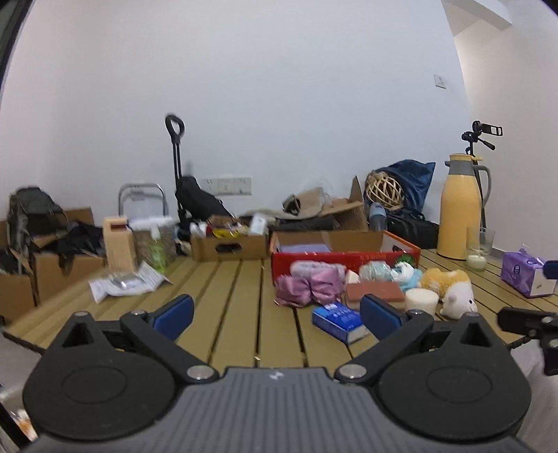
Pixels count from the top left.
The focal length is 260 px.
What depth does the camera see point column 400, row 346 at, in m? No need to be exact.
0.07 m

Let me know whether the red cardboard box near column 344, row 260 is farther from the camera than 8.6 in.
Yes

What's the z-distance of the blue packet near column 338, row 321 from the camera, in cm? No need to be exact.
33 cm

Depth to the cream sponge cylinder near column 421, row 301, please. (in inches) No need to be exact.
14 in

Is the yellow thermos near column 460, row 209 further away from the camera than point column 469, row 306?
Yes

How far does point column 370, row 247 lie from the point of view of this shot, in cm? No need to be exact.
73 cm

